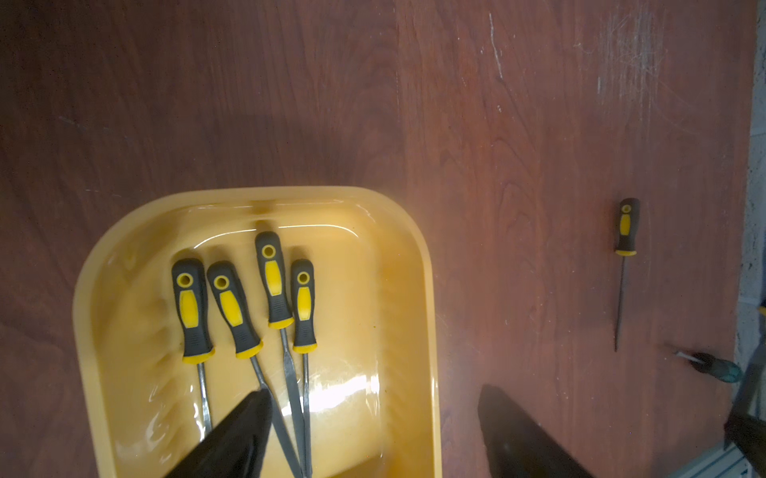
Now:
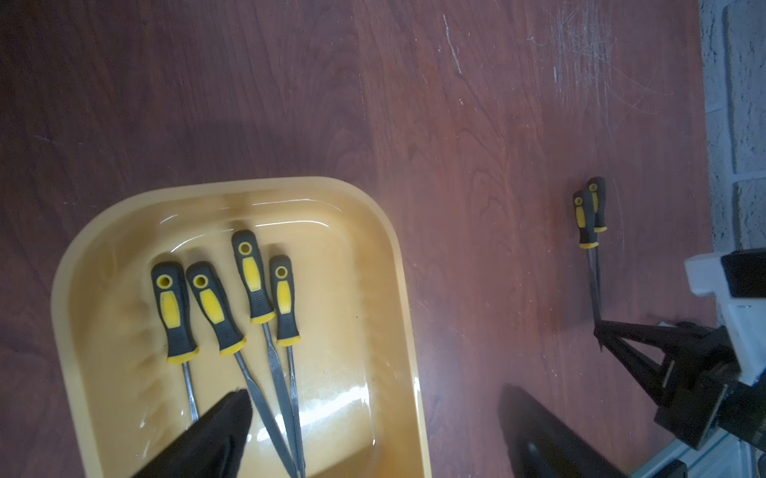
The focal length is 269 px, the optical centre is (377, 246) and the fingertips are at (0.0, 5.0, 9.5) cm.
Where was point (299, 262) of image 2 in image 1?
[321, 267]
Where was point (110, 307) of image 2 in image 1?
[130, 303]
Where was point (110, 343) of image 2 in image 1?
[128, 339]
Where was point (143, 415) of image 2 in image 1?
[157, 413]
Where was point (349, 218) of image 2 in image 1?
[375, 225]
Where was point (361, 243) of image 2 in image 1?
[385, 253]
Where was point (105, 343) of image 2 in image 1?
[123, 338]
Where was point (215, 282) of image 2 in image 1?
[235, 283]
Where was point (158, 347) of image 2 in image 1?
[174, 344]
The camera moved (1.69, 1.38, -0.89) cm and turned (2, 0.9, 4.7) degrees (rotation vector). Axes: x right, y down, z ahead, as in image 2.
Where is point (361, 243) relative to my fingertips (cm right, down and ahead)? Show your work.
In image 1: (385, 253)
Lens distortion: small
With the camera's turn undone = (385, 253) rotated by (-2, -0.9, -4.7) degrees = (382, 262)
Shift in x = 382 - 361 = 21 px
Pixels from centre = 382 - 377 = 5 px
Depth = (focal length × move right - pixels from centre × move ahead) / shift = (269 × 1.69 - 5 × (-0.89)) / 21 = (454.61 - (-4.45)) / 21 = 459.06 / 21 = 21.9 cm
Right of the camera = (x - centre x) × depth / focal length = (361 - 377) × 21.9 / 269 = -1.3 cm
Down from the camera = (y - centre y) × depth / focal length = (243 - 246) × 21.9 / 269 = -0.2 cm
Offset = (right, down, depth) - fingertips = (-1.3, -0.2, 21.9) - (0.0, 5.0, 9.5) = (-1.3, -5.2, 12.4) cm
Between the fingers? no
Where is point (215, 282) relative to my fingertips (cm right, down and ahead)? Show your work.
In image 1: (235, 283)
Lens distortion: small
With the camera's turn undone = (235, 283) rotated by (-2, -0.9, -4.7) degrees = (233, 305)
Shift in y = 305 - 282 = 23 px
Pixels from centre = 305 - 246 = 59 px
Depth = (focal length × move down - pixels from centre × move ahead) / shift = (269 × 1.38 - 59 × (-0.89)) / 23 = (371.22 - (-52.51)) / 23 = 423.73 / 23 = 18.4 cm
Right of the camera ≈ -11.1 cm
Down from the camera ≈ 2.3 cm
Offset = (right, down, depth) - fingertips = (-11.1, 2.3, 18.4) - (0.0, 5.0, 9.5) = (-11.1, -2.7, 8.9) cm
Between the fingers? no
